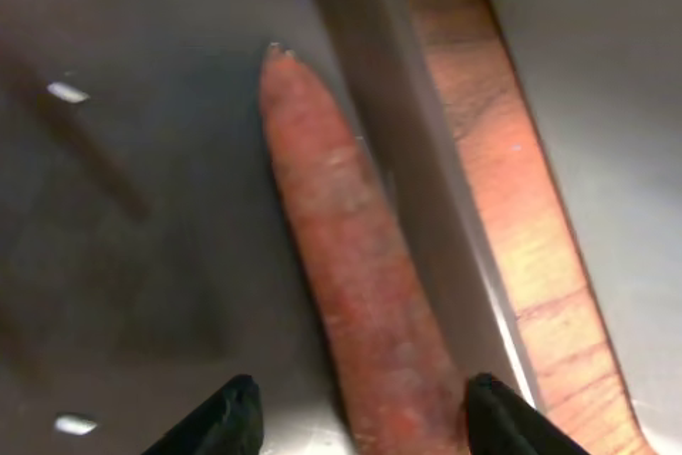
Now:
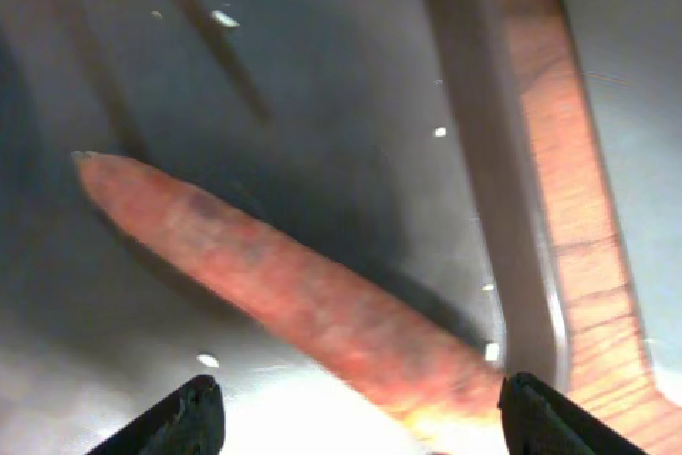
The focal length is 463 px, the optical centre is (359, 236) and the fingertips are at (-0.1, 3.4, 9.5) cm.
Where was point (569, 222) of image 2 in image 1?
[533, 280]
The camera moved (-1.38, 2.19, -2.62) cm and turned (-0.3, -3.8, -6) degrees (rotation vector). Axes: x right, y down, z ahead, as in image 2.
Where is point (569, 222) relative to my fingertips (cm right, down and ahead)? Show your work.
Match in image 1: (533, 280)
Lens distortion: small
Corrected for the turn = (533, 280) rotated by (0.3, 3.8, 6) degrees = (563, 299)
Shift in y = 299 - 222 = 77 px
Pixels from centre = 299 - 236 = 63 px
Depth = (focal length × move down - pixels from centre × move ahead) / shift = (463 × 2.19 - 63 × (-2.62)) / 77 = (1013.97 - (-165.06)) / 77 = 1179.03 / 77 = 15.3 cm
Right of the camera = (x - centre x) × depth / focal length = (569 - 359) × 15.3 / 463 = 6.9 cm
Down from the camera = (y - centre y) × depth / focal length = (222 - 236) × 15.3 / 463 = -0.5 cm
From the fingertips = (right, down, depth) - fingertips = (6.9, -0.5, 15.3) - (-0.1, 3.4, 9.5) = (7.0, -3.9, 5.8) cm
Between the fingers? no
